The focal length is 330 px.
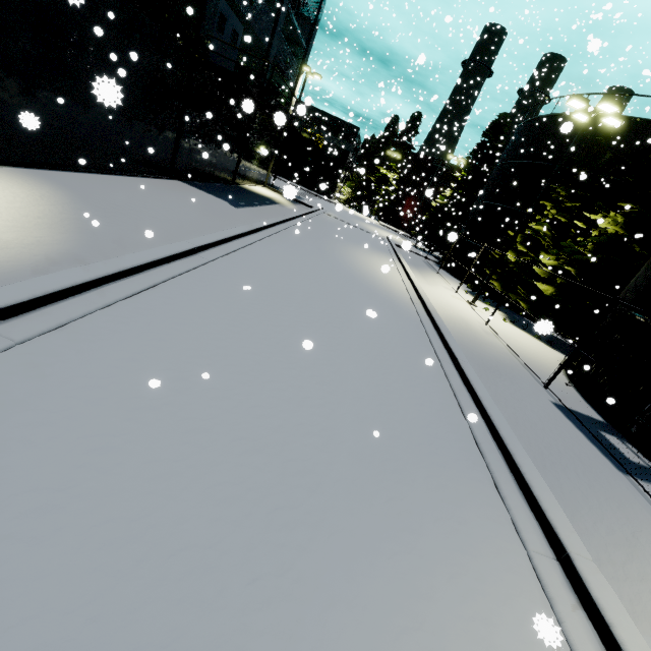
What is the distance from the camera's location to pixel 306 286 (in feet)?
32.1

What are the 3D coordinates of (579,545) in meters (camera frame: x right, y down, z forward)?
(3.17, 2.75, 4.07)

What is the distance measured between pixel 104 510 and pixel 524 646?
3948 millimetres

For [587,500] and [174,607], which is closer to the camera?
[174,607]

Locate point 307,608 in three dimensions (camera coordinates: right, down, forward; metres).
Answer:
(-0.14, 2.27, 2.61)

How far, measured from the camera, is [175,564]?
251 centimetres

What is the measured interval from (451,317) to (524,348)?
3.25 meters

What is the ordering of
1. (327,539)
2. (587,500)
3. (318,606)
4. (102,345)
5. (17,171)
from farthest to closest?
(17,171) → (587,500) → (102,345) → (327,539) → (318,606)

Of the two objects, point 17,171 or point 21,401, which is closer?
point 21,401

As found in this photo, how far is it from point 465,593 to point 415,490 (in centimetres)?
112

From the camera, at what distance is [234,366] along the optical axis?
496 cm

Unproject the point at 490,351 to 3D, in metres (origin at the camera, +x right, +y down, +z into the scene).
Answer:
(5.90, 0.93, 11.62)

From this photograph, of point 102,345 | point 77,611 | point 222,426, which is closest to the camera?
point 77,611

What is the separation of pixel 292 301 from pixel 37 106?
858 cm

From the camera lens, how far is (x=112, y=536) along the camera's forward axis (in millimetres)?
2506

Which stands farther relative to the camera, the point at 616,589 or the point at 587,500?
the point at 587,500

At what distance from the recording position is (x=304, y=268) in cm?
1149

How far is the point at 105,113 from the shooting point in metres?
10.7

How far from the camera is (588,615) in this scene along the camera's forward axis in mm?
3479

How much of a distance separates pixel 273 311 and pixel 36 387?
4.41 m

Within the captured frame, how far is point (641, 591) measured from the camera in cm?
438

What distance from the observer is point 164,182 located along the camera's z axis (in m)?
14.2

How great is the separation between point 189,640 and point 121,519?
1024mm
